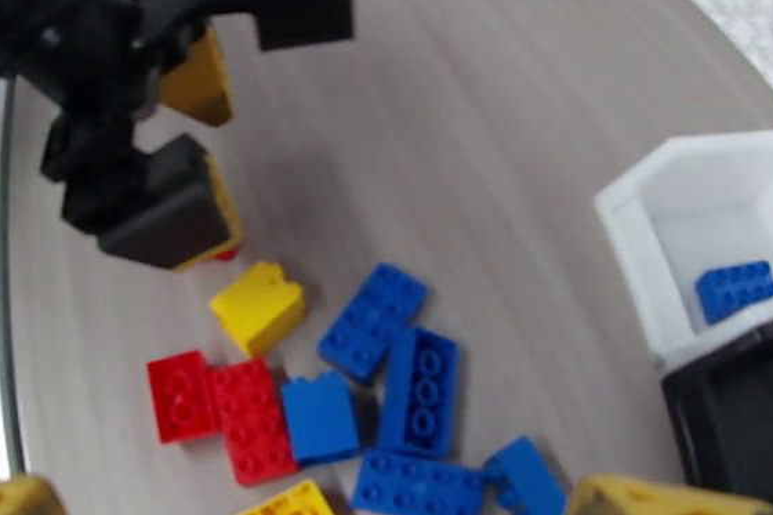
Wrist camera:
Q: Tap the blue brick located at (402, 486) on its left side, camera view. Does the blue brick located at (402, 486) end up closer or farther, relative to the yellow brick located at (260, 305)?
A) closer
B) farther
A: B
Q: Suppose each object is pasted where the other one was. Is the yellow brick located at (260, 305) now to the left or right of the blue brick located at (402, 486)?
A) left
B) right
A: B
